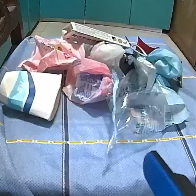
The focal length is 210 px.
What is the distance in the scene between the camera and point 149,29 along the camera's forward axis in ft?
6.67

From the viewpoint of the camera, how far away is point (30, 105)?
0.31 m

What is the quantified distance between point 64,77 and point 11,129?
0.448 ft

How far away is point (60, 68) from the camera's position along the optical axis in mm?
362

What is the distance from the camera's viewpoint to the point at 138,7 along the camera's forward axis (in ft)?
6.21

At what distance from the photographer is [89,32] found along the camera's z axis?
38.9 cm

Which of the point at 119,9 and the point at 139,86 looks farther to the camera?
the point at 119,9

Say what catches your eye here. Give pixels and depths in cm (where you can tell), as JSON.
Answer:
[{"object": "long white box", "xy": [93, 34], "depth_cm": 38.9}, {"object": "light blue bag", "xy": [166, 65]}, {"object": "blue cloth", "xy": [86, 167], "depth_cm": 26.0}]

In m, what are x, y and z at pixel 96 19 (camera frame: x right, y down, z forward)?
(0.002, -0.781, 1.968)

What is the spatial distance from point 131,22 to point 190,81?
1712mm

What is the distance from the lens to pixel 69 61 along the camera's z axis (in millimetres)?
355

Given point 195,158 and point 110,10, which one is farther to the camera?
point 110,10

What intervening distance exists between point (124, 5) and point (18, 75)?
71.84 inches

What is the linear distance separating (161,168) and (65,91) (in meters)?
0.28

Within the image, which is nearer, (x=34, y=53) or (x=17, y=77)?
(x=17, y=77)

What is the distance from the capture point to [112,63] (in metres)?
0.38

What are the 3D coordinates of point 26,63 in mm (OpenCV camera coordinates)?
(-147, -72, 403)

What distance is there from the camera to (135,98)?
0.32m
